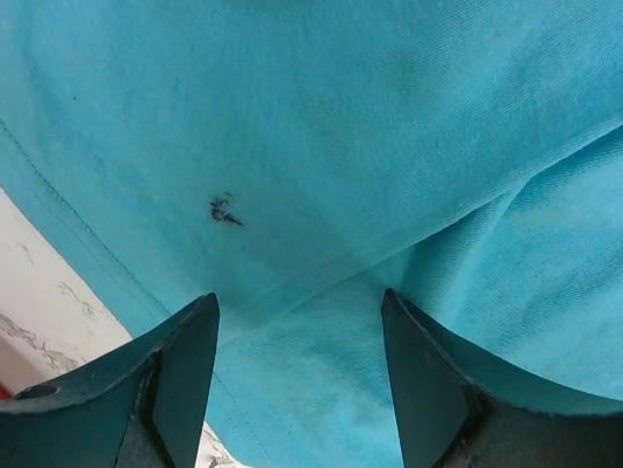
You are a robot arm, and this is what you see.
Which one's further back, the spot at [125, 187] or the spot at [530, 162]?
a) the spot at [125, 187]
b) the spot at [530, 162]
a
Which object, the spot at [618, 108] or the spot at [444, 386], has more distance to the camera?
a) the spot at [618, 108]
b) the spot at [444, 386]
a
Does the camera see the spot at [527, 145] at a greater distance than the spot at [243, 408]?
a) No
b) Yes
a
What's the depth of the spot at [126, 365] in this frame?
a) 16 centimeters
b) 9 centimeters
b
